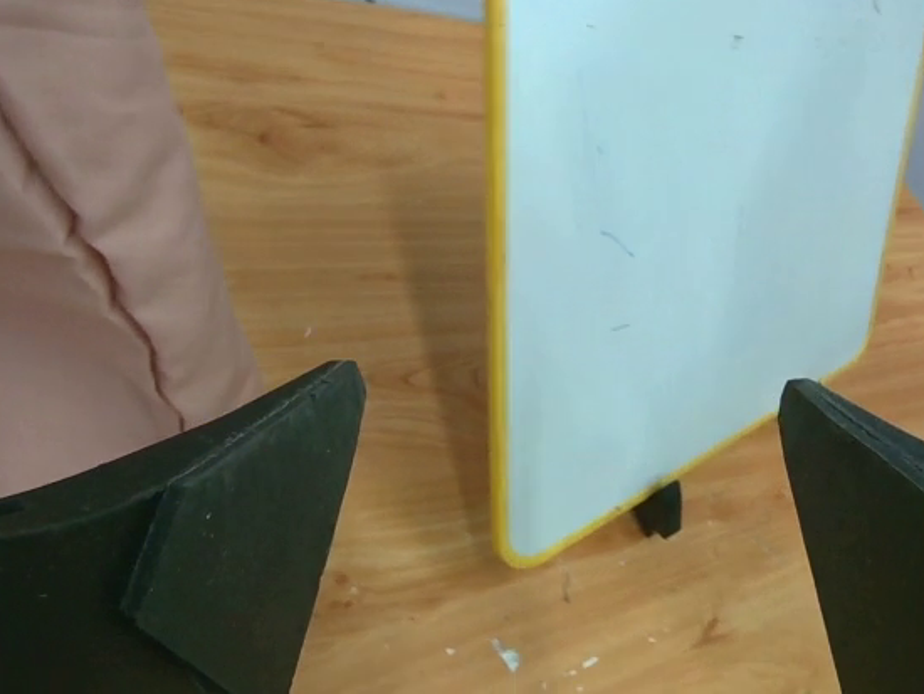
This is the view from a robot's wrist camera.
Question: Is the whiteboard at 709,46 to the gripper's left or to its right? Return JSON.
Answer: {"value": "right"}

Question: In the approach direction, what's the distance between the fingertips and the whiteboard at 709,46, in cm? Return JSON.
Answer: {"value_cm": 19.9}

